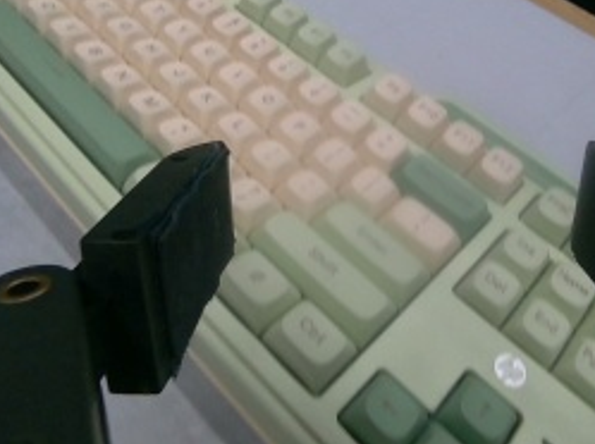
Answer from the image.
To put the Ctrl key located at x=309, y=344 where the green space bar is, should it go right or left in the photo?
left

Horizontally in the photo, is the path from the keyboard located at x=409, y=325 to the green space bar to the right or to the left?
left

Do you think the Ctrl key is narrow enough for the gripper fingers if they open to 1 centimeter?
no

